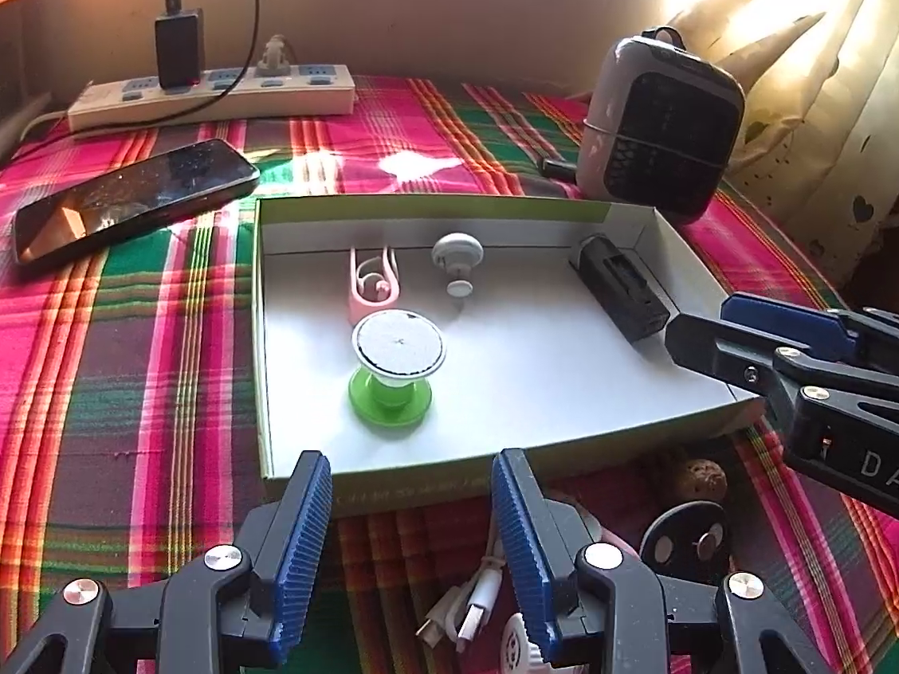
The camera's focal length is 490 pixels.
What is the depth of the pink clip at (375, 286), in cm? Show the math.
True size ≈ 2.2 cm
Edges: (350, 286), (398, 286)
Size in the image = 398 - 350 = 48 px
Depth = focal length · true size / size in the image = 490 · 2.2 / 48 = 22.5 cm
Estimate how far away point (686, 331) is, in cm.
14.3
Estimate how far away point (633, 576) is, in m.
0.069
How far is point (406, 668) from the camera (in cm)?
13.0
